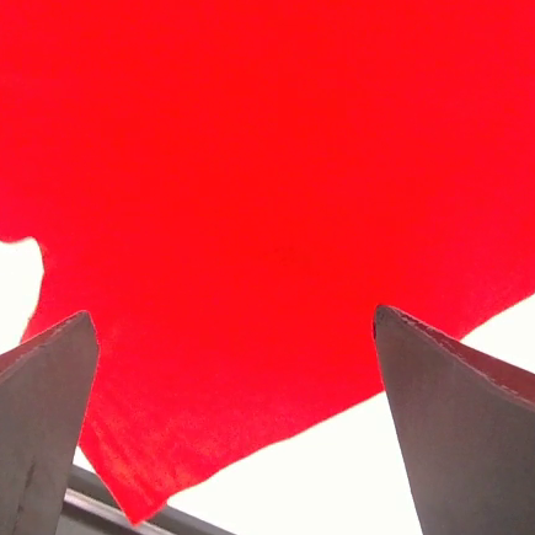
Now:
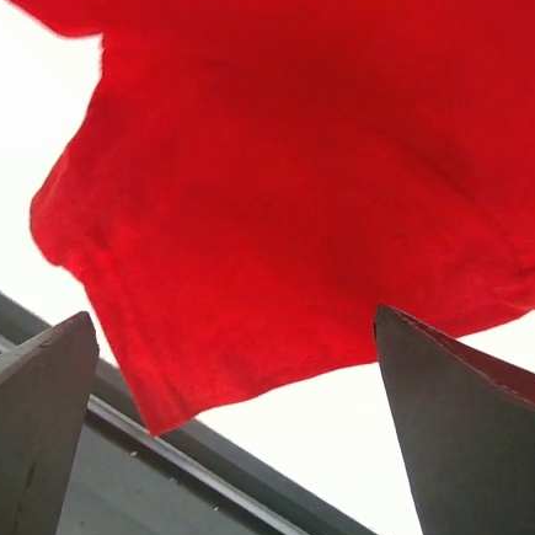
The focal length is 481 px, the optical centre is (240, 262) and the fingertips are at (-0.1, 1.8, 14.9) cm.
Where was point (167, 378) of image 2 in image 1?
[136, 475]
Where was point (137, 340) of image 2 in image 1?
[107, 449]
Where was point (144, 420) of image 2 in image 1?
[126, 512]
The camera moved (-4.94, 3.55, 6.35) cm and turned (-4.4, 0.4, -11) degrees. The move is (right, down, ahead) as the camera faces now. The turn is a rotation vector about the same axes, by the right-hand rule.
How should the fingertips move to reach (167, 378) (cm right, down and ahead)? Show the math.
Match in image 1: (136, 475)
Lens distortion: small
Without the rotation = (136, 475) rotated by (4.4, -0.4, 11) degrees = (101, 410)
Disparity in x = 101 - 167 = -66 px
Pixels from centre = 101 - 240 = -139 px
Depth = (focal length * move right - pixels from centre * move ahead) / disparity = (481 * (-4.94) - (-139) * 6.35) / (-66) = (-2376.14 - (-882.65)) / (-66) = -1493.49 / (-66) = 22.6 cm
Right of the camera = (x - centre x) * depth / focal length = (167 - 240) * 22.6 / 481 = -3.4 cm
Down from the camera = (y - centre y) * depth / focal length = (378 - 262) * 22.6 / 481 = 5.5 cm
Offset = (right, down, depth) - fingertips = (-3.4, 5.5, 22.6) - (-0.1, 1.8, 14.9) = (-3.3, 3.7, 7.7) cm
Is that point where the fingertips would close? no
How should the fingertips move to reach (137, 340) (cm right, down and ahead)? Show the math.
Match in image 1: (107, 449)
Lens distortion: small
Without the rotation = (107, 449) rotated by (4.4, -0.4, 11) degrees = (78, 380)
Disparity in x = 78 - 137 = -59 px
Pixels from centre = 78 - 240 = -162 px
Depth = (focal length * move right - pixels from centre * move ahead) / disparity = (481 * (-4.94) - (-162) * 6.35) / (-59) = (-2376.14 - (-1028.7)) / (-59) = -1347.44 / (-59) = 22.8 cm
Right of the camera = (x - centre x) * depth / focal length = (137 - 240) * 22.8 / 481 = -4.9 cm
Down from the camera = (y - centre y) * depth / focal length = (340 - 262) * 22.8 / 481 = 3.7 cm
Offset = (right, down, depth) - fingertips = (-4.9, 3.7, 22.8) - (-0.1, 1.8, 14.9) = (-4.8, 1.9, 7.9) cm
Is that point where the fingertips would close? no
